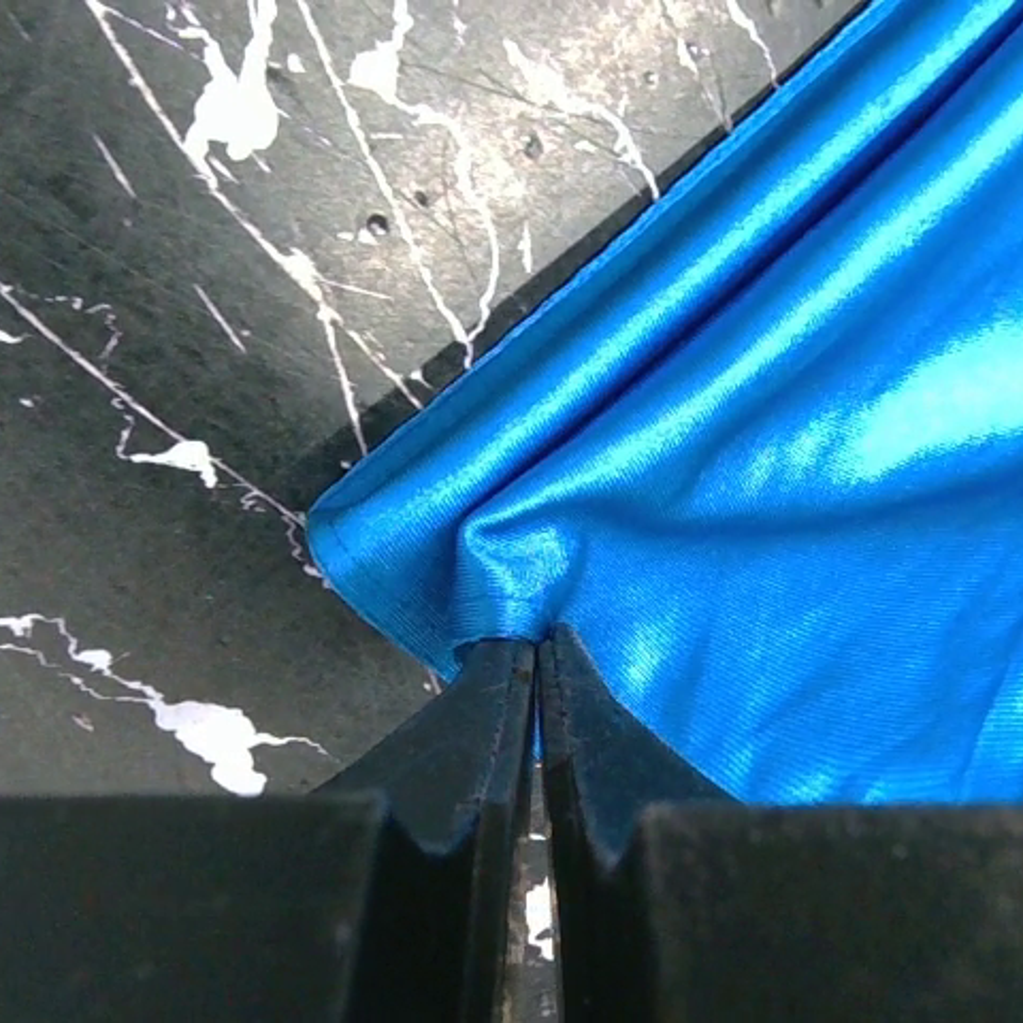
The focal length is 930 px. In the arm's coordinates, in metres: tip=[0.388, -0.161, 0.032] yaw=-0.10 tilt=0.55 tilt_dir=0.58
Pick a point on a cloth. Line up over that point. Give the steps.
Cloth: at (994, 388)
Where the gripper would land: (502, 588)
Gap right in the picture ≈ 0.102 m
Gap up in the picture ≈ 0.021 m
Picture right, in the arm's axes = (cos(yaw), sin(yaw)) = (cos(-0.10), sin(-0.10)) = (0.995, -0.100)
Picture up, in the arm's axes = (-sin(yaw), cos(yaw)) = (0.100, 0.995)
Move = gap right × picture right + gap up × picture up = 0.102 × (0.995, -0.100) + 0.021 × (0.100, 0.995) = (0.104, 0.011) m
Goal = tip + move = (0.388, -0.161) + (0.104, 0.011) = (0.492, -0.150) m
Distance to move = √(0.104² + 0.011²) = 0.105 m
Lined up before moving (within 0.02 m)? 0.105 ≥ 0.02, so no
